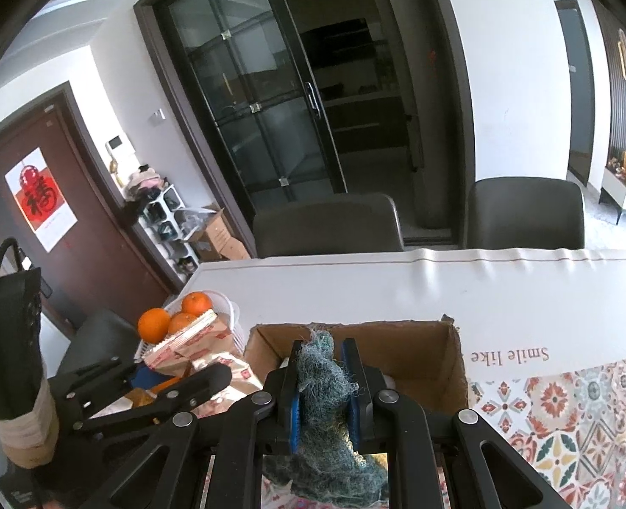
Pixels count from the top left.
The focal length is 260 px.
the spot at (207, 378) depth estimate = 0.14 meters
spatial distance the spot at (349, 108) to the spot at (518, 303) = 2.94 meters
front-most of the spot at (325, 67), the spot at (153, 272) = the spot at (153, 272)
